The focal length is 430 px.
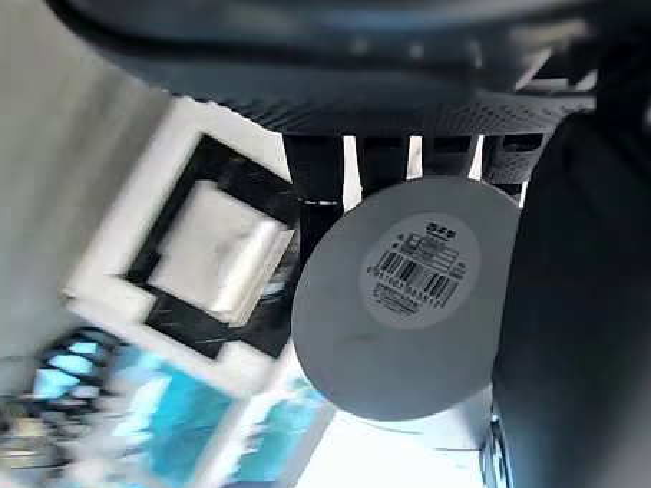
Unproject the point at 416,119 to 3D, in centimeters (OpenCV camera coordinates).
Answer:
(1.8, -2.5, 8.4)

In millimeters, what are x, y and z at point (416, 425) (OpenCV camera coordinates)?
(18, 35, 80)

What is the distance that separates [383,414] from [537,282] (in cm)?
4.5

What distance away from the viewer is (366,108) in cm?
7.3

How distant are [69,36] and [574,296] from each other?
140.3 cm

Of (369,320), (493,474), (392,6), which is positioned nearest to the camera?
(392,6)

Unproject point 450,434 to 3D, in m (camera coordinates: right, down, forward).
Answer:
(0.025, 0.038, 0.080)

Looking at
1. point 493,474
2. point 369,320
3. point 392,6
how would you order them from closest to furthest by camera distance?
point 392,6 → point 493,474 → point 369,320

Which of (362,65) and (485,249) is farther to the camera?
(485,249)

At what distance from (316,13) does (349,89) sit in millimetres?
14

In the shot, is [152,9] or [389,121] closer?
[152,9]

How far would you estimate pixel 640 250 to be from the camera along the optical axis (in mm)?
36

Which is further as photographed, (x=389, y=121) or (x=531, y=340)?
(x=389, y=121)

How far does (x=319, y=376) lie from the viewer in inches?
3.84

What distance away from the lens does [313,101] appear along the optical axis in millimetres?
66

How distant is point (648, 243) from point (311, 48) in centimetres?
4.2

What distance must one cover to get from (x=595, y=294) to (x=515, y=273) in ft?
0.055

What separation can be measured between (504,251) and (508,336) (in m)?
0.028

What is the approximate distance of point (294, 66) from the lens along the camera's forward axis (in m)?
0.056

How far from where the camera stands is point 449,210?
9.9cm

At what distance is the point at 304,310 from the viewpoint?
0.357 ft

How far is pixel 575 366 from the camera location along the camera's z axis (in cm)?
4.6

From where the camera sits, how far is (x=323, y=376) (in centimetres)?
9.7
